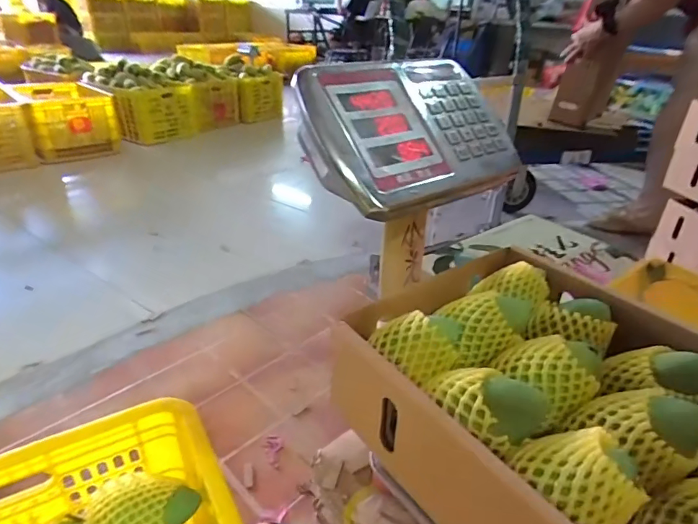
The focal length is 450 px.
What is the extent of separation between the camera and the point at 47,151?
2.069 m

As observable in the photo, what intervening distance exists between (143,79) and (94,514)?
96.96 inches

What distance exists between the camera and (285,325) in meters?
1.149

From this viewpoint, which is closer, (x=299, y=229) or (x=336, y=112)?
(x=336, y=112)

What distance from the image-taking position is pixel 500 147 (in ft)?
1.611

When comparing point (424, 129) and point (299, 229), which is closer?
point (424, 129)

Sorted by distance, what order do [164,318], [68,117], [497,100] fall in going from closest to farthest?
1. [497,100]
2. [164,318]
3. [68,117]

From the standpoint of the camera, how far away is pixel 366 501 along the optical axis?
0.475 metres

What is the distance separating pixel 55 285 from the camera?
4.284ft

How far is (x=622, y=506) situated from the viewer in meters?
0.288

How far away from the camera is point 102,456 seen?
0.509m

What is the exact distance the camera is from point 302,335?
3.711 ft

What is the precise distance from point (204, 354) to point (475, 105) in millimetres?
818

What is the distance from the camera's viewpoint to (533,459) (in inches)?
12.55

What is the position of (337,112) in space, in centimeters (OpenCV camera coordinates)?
(-1.0, -13.5, 40.6)

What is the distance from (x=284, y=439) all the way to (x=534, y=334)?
568 millimetres

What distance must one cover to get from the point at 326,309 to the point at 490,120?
2.616ft

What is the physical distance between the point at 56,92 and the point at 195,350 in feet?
6.837

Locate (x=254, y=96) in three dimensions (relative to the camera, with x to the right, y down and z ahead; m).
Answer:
(-0.578, -1.008, 2.723)

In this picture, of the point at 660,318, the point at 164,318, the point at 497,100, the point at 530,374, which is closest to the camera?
the point at 530,374

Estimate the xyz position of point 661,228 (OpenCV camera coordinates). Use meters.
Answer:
(0.786, -0.084, 1.124)

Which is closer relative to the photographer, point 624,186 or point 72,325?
point 72,325

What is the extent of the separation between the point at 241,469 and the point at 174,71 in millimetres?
2472
